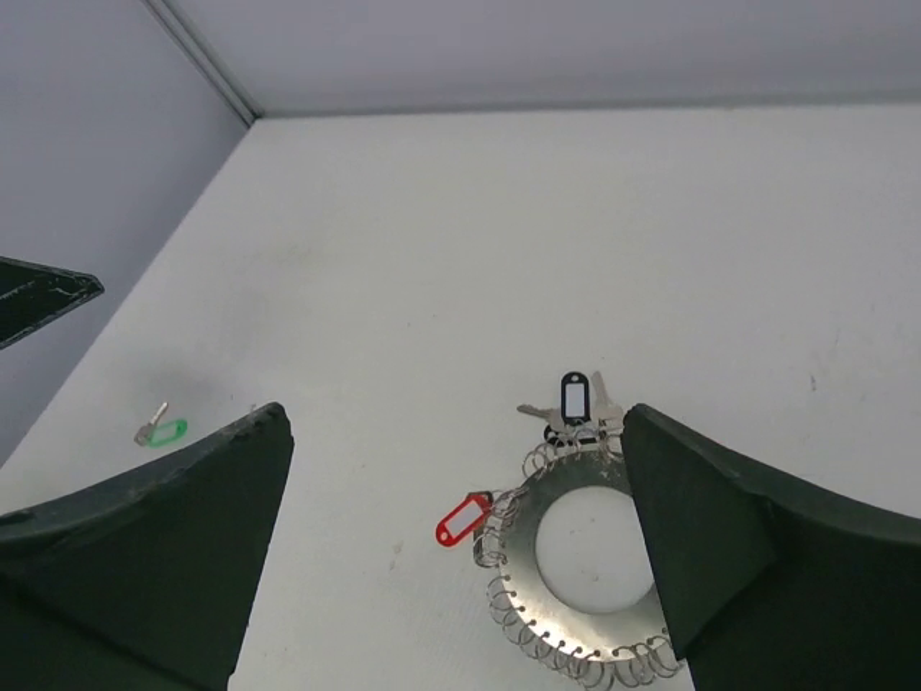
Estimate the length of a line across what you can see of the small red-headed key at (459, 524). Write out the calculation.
True span ≈ 5.4 cm
Opposite edges: (439, 543), (491, 495)
Apparent span = √((491 − 439)² + (543 − 495)²) = 71 px
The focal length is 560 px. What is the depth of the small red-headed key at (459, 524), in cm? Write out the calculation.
Depth = focal length × true span ÷ apparent span = 560 × 5.4 ÷ 71 = 42.6 cm
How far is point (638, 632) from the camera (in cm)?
35.3
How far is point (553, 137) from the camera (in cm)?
61.4
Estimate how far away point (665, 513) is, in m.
0.119
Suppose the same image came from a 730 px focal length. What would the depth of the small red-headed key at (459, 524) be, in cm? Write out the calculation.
Depth = focal length × true span ÷ apparent span = 730 × 5.4 ÷ 71 = 55.5 cm
